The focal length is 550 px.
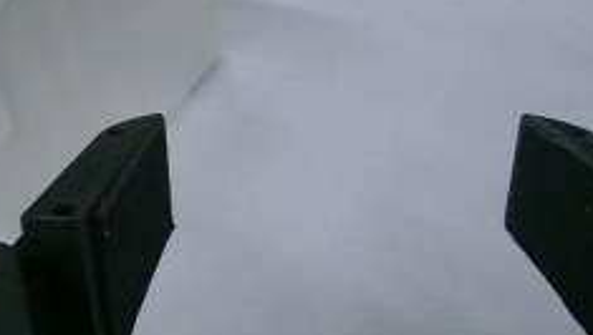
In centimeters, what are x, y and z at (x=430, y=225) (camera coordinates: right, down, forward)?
(4.5, 1.9, 18.6)

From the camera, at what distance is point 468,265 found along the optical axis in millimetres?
176

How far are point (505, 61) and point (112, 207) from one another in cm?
20.8

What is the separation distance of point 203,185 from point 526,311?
116mm

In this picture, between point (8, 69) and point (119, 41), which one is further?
point (119, 41)

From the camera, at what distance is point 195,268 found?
0.183 metres

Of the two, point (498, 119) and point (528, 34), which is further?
point (528, 34)

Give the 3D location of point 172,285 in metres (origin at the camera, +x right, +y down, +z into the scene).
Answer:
(-0.040, 0.038, 0.179)

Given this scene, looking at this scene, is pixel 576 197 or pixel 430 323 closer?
pixel 576 197

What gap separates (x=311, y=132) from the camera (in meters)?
0.219

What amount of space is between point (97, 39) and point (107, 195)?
0.108 metres

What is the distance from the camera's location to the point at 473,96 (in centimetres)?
22.5

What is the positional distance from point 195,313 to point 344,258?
50mm

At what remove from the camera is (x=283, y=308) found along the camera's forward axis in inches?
6.71

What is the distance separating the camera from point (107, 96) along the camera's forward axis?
0.590 ft

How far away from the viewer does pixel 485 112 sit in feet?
0.718

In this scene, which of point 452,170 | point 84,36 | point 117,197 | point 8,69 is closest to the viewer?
point 117,197

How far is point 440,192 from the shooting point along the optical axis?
0.639ft

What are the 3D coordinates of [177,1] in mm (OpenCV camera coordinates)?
(-45, -63, 202)

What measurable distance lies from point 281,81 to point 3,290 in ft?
0.619

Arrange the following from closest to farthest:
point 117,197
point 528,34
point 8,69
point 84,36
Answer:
point 117,197 → point 8,69 → point 84,36 → point 528,34

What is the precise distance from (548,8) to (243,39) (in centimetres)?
14.9

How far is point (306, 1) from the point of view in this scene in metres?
0.283
